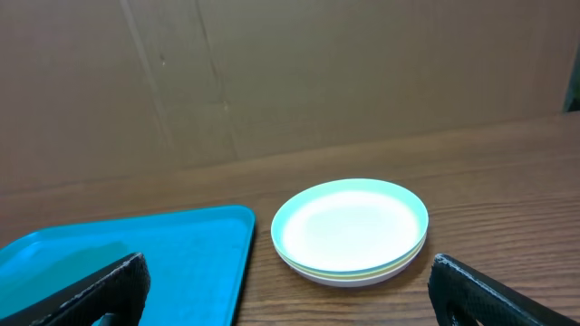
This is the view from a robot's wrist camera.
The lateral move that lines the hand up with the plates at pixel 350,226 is 78 millimeters right.
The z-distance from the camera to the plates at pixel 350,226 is 371 millimeters.
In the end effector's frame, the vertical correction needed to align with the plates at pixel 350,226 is 157 millimeters down.
